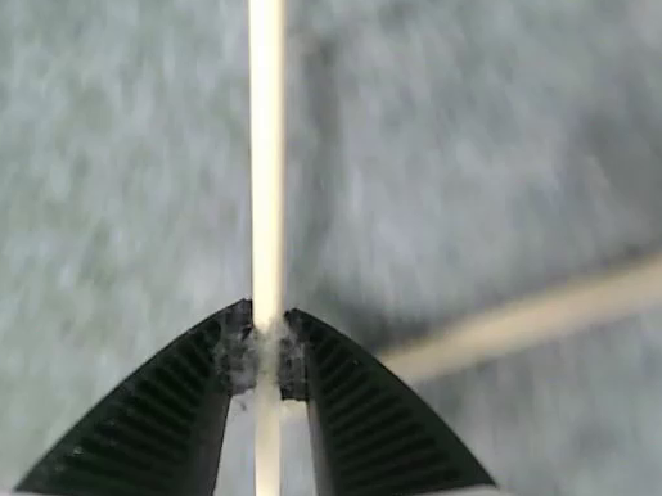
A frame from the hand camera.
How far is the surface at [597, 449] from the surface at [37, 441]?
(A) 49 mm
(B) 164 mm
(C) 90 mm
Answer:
B
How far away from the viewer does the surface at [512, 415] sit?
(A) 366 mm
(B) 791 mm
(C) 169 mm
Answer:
C
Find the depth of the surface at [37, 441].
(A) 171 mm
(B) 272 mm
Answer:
A
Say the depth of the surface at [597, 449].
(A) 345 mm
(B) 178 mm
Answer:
B
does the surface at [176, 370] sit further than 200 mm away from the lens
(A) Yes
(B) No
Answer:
B
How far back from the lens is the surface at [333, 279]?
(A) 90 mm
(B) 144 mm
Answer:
B
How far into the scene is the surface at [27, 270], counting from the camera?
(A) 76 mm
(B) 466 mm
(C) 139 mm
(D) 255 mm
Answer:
C
